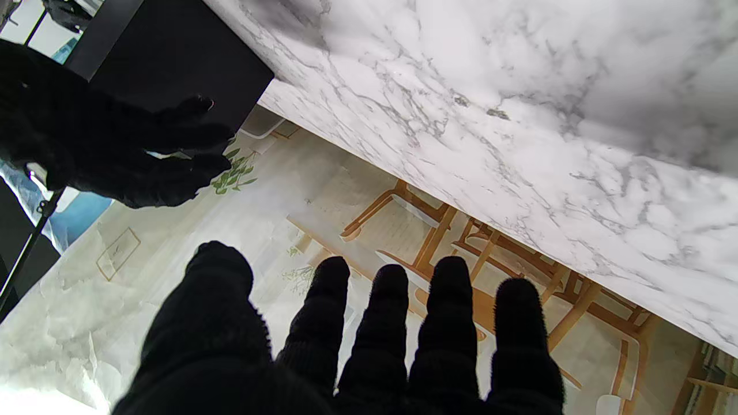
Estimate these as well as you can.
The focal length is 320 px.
[INFO] range to the spot at pixel (723, 260): 0.175 m
[INFO] measured depth of the spot at pixel (90, 343): 0.754 m
[INFO] which nearer the spot at pixel (118, 44) vs the spot at pixel (459, 222): the spot at pixel (118, 44)
[INFO] distance from the spot at pixel (459, 222) to the spot at pixel (723, 260): 0.462 m
[INFO] distance camera to the spot at pixel (98, 142): 0.217 m
